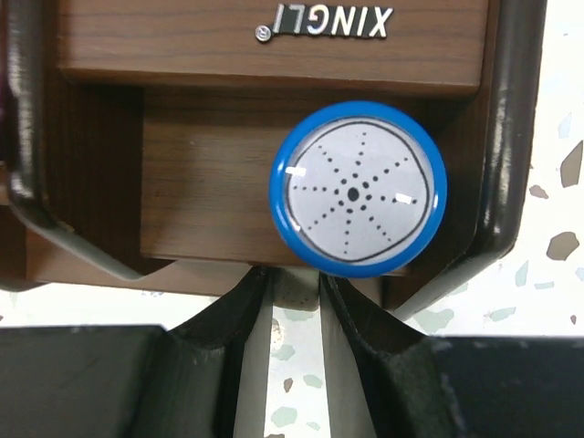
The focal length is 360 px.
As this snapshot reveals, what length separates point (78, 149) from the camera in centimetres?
8.8

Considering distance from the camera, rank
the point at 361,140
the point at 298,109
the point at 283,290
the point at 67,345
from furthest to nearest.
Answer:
the point at 283,290
the point at 298,109
the point at 361,140
the point at 67,345

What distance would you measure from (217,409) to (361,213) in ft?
0.144

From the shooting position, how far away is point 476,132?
7.6cm

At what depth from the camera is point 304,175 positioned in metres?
0.072

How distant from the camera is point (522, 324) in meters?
0.202

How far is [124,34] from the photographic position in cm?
7.8

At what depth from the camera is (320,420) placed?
210 millimetres

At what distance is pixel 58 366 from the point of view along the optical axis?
3.2 centimetres

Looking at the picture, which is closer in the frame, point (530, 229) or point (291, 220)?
point (291, 220)

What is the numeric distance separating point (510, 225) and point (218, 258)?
87mm

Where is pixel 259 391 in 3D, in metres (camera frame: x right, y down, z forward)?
(-0.011, 0.047, 0.102)

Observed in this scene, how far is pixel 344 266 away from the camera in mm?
72

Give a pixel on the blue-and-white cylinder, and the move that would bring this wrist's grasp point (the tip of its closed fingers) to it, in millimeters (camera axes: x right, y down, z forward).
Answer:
(358, 189), offset (13, -25, -78)

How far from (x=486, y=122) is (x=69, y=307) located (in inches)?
9.41

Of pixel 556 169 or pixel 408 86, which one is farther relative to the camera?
pixel 556 169

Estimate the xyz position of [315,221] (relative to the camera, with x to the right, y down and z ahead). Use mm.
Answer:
(3, -1, 72)

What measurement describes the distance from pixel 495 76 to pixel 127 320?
0.220 m

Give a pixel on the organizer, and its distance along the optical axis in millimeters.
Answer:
(210, 55), 78 millimeters
